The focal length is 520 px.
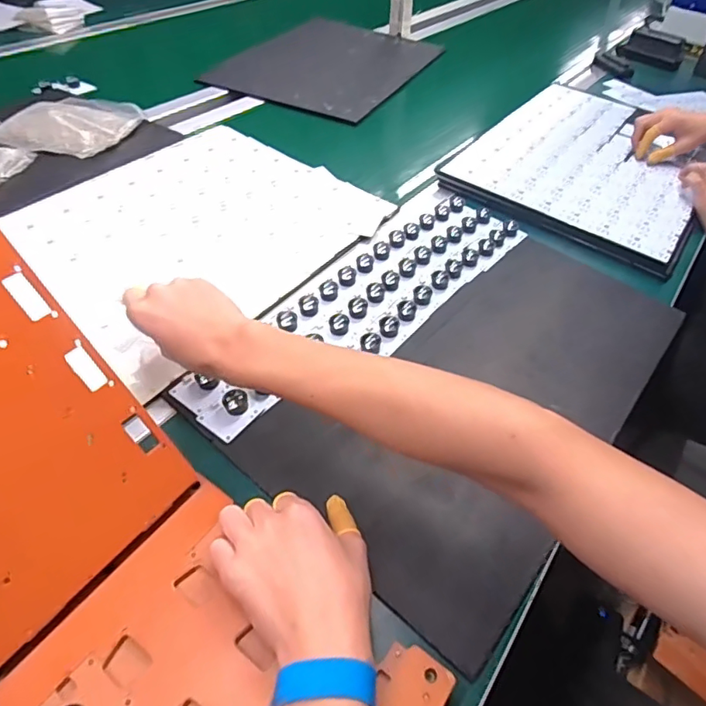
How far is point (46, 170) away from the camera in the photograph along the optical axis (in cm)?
76.7

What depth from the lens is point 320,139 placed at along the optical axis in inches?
36.57

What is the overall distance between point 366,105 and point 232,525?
85.2 centimetres

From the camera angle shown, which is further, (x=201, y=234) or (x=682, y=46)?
(x=682, y=46)

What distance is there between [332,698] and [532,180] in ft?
2.287

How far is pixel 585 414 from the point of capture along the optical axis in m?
0.518

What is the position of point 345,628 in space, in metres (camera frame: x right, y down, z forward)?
(-0.003, 0.164, 0.333)

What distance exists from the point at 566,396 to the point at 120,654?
0.430 m

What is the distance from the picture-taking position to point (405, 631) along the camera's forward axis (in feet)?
1.321

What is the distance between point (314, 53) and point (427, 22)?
368 mm

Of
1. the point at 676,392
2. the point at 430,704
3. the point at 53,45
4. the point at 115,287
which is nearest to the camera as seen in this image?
the point at 430,704

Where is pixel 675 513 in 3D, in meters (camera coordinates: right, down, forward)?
(0.172, 0.085, 0.272)

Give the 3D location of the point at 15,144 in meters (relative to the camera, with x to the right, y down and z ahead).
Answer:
(-0.494, -0.311, 0.801)

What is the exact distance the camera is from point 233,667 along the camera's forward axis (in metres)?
0.361

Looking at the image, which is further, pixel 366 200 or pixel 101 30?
pixel 101 30

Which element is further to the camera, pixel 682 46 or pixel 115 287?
pixel 682 46

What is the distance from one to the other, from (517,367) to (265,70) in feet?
2.857

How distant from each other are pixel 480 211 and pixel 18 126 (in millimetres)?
699

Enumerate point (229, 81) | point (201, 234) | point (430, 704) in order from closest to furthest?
point (430, 704) < point (201, 234) < point (229, 81)

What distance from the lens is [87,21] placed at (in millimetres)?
1214

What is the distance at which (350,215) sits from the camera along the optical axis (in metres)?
0.723

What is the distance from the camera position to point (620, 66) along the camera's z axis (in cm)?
112.8

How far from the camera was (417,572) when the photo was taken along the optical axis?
433mm
